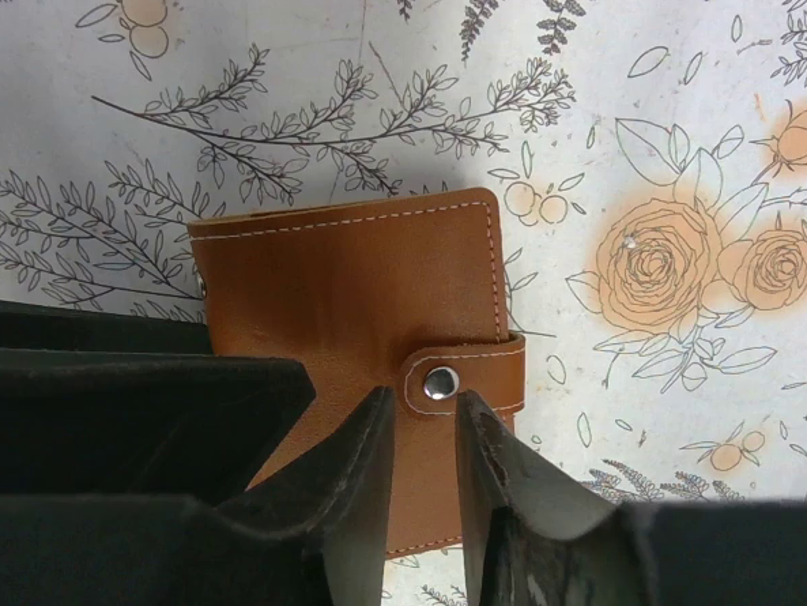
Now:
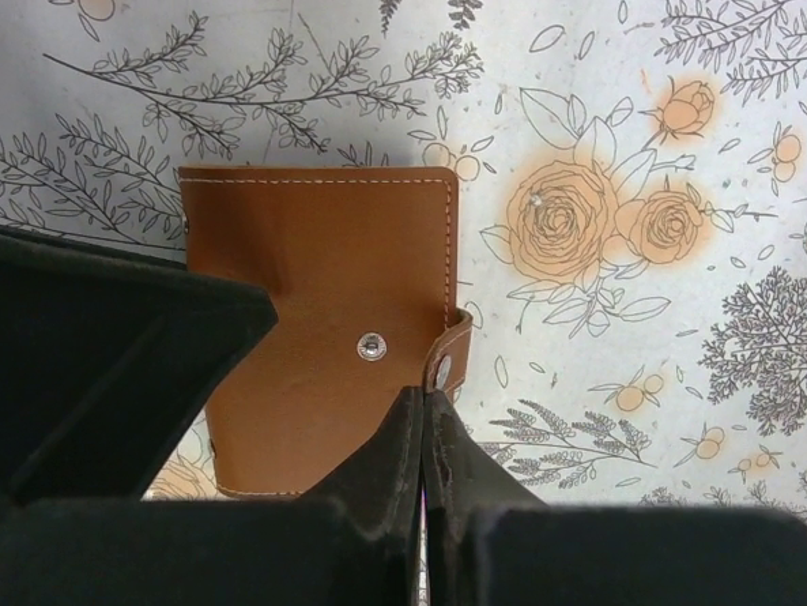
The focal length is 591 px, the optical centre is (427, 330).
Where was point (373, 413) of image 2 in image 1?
[446, 482]
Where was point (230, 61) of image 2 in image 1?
[293, 98]
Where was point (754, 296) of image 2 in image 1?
out of view
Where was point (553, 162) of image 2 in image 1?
[650, 201]
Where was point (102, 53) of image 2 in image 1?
[155, 93]
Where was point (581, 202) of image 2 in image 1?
[681, 244]
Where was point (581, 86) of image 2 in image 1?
[685, 114]
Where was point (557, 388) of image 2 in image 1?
[645, 447]
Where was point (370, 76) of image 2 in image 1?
[448, 110]
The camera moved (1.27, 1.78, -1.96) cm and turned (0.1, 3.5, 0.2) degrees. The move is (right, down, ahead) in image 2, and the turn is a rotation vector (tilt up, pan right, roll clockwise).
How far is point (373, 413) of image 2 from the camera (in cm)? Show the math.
Same point in image 1: (446, 482)
Lens distortion: small
Without the rotation = (446, 482) rotated by (-0.1, -3.5, -0.2) degrees = (410, 483)
Parallax in y = 483 - 413 = 70 px
Pixels from centre = 483 - 330 = 153 px
Depth = (focal length × move down - pixels from centre × move ahead) / parallax = (591 × 1.78 - 153 × (-1.96)) / 70 = (1051.98 - (-299.88)) / 70 = 1351.86 / 70 = 19.3 cm
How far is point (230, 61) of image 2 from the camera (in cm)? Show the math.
Same point in image 1: (293, 98)
Lens distortion: small
Without the rotation = (293, 98) rotated by (-0.1, -3.5, -0.2) degrees = (254, 96)
Parallax in y = 96 - 61 = 35 px
Pixels from centre = 96 - 330 = -234 px
Depth = (focal length × move down - pixels from centre × move ahead) / parallax = (591 × 1.78 - (-234) × (-1.96)) / 35 = (1051.98 - 458.64) / 35 = 593.34 / 35 = 17.0 cm
